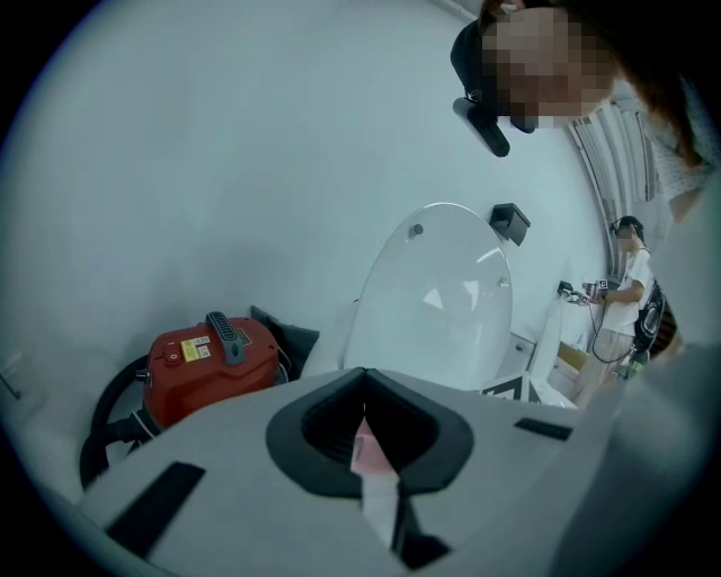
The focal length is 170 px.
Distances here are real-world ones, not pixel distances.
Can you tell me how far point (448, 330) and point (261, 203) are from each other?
0.607m

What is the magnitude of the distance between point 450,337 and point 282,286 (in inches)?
20.04

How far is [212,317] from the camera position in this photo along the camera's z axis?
0.281 meters

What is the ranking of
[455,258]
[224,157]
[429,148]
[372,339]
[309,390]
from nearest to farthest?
[309,390] < [372,339] < [455,258] < [224,157] < [429,148]

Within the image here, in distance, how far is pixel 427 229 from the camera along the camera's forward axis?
0.247 m

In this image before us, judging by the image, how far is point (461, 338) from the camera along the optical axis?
0.977ft

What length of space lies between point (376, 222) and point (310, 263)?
10.07 inches

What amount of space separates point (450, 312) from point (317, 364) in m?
0.240

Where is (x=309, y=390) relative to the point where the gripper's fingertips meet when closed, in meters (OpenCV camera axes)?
(-0.035, -0.001, -0.035)

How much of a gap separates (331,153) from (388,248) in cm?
45.3

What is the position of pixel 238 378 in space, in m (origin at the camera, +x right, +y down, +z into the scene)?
(-0.219, 0.160, 0.237)

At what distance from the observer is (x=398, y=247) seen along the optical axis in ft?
0.758

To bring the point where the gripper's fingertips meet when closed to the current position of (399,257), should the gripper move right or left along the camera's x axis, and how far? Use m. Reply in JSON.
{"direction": "right", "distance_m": 0.042}

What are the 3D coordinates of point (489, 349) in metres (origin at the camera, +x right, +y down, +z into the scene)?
(0.279, 0.140, 0.314)

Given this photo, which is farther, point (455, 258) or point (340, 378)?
point (455, 258)

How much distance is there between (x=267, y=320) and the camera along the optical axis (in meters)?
0.482

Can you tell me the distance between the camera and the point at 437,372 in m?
0.286

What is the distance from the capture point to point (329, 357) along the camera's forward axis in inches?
8.92

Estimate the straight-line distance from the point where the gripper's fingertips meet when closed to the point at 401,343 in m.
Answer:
0.149

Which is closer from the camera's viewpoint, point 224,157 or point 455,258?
point 455,258

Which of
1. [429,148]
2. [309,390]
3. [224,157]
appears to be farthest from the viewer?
[429,148]

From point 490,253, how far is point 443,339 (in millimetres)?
201

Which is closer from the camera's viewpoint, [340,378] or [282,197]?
[340,378]

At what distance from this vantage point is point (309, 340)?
0.465 meters

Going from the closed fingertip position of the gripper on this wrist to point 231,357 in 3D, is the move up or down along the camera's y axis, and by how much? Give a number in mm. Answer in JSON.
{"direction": "down", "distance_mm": 70}

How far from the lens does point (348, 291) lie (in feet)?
1.926

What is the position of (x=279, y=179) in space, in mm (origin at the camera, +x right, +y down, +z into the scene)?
(-259, -332, 446)
